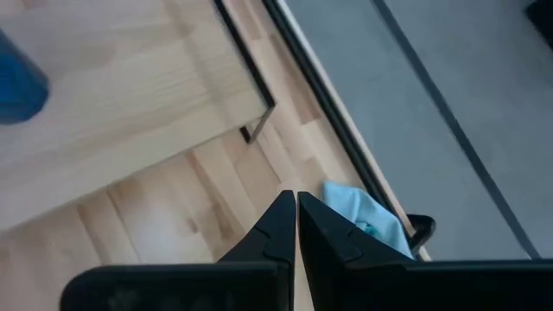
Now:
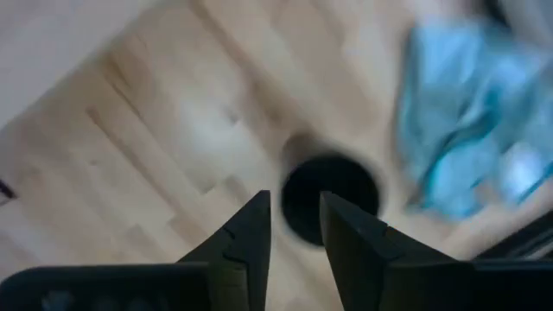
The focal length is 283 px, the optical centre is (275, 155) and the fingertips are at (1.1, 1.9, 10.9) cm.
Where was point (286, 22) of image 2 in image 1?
[243, 170]
